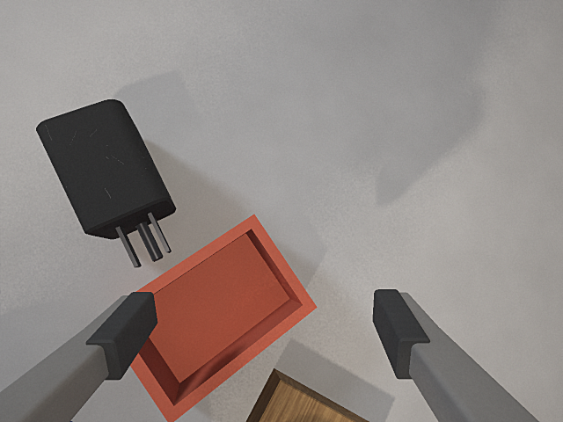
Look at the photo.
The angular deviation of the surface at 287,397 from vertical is 90 deg.
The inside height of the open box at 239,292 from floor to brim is 23 mm.
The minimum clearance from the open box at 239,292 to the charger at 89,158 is 6 mm.
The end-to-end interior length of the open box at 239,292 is 61 mm.
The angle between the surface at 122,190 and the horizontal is 0 deg.
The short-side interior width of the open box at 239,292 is 39 mm.
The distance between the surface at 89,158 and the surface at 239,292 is 84 mm.
